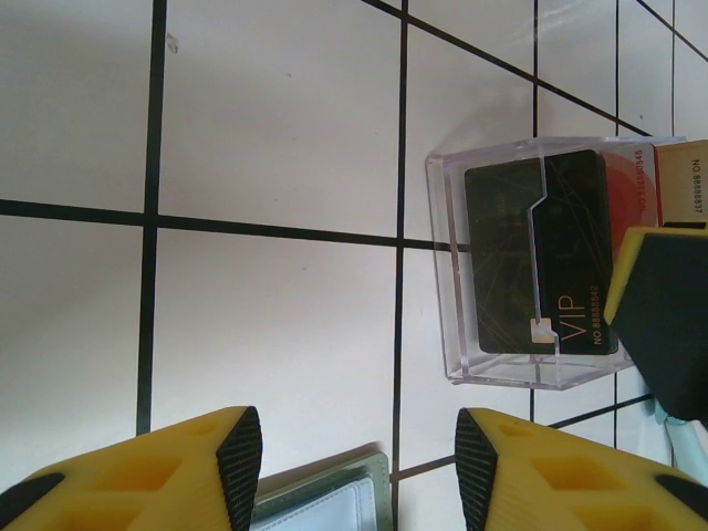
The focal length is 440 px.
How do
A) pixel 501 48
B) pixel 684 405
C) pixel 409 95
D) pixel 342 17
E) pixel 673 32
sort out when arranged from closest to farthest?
pixel 684 405
pixel 342 17
pixel 409 95
pixel 501 48
pixel 673 32

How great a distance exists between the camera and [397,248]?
18.8cm

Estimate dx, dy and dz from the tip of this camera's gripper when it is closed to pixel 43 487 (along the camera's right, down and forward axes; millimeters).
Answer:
(-44, -4, -33)

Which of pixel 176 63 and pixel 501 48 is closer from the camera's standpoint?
pixel 176 63

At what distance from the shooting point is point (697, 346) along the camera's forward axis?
0.12 metres

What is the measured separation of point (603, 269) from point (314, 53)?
14.0cm

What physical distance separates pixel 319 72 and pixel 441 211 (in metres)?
0.08

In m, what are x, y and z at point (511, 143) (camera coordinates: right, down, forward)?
(0.082, -0.064, 0.223)

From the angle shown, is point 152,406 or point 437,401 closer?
point 152,406

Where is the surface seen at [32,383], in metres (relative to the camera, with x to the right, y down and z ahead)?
(-0.085, 0.031, 0.115)

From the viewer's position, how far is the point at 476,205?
20.1cm

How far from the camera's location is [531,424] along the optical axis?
81 millimetres

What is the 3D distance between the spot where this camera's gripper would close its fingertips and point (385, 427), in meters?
0.10

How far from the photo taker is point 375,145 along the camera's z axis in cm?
18.2

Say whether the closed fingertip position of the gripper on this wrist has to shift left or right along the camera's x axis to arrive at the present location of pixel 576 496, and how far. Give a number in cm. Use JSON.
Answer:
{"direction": "right", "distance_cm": 2.9}

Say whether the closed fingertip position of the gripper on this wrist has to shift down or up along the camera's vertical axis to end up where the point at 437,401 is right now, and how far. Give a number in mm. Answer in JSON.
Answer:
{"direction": "down", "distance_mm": 27}

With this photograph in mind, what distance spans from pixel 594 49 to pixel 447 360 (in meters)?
0.24

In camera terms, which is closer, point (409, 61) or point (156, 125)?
point (156, 125)

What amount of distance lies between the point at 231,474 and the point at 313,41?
0.15 metres

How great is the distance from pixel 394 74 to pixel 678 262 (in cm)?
12.8

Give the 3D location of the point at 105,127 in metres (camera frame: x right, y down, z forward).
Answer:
(-0.071, -0.040, 0.125)

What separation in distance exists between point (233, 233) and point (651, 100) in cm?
35.5

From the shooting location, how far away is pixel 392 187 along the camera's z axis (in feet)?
0.61

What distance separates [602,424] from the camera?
289 millimetres

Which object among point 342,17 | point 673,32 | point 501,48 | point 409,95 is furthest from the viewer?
point 673,32

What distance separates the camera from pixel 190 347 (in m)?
0.14

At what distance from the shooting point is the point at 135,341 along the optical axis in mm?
129
